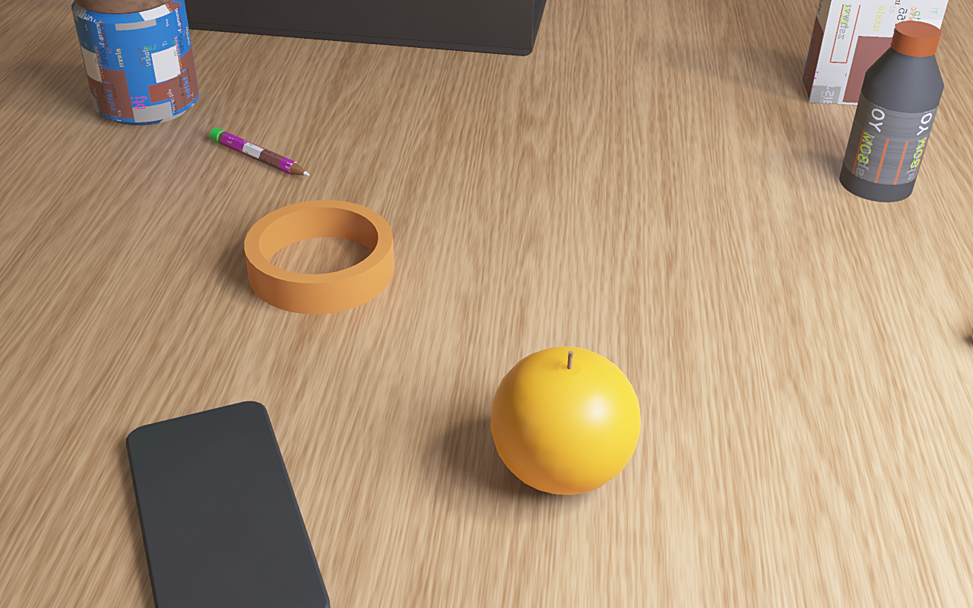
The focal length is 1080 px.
Find the depth of the bottle @ <895, 116>.
1: 743 millimetres
2: 1525 millimetres
-> 1: 743 millimetres
depth check: the pencil @ <256, 152> vs the spot at <319, 587>, which is farther
1: the spot at <319, 587>
2: the pencil @ <256, 152>
-> 2: the pencil @ <256, 152>
Guess how far the spot at <502, 463> is from the lens.
1: 1107 millimetres
2: 572 millimetres
-> 2: 572 millimetres
in the picture how much farther away the spot at <363, 160> is than the spot at <679, 571>
1: 542 millimetres
2: 301 millimetres
-> 2: 301 millimetres
How far does the camera sit from the spot at <261, 414>?
1: 586 millimetres
2: 279 millimetres
3: 133 millimetres
4: 1233 millimetres
-> 1: 586 millimetres
What's the camera depth reading for the spot at <207, 466>?
1: 360 millimetres
2: 234 millimetres
3: 556 millimetres
-> 3: 556 millimetres
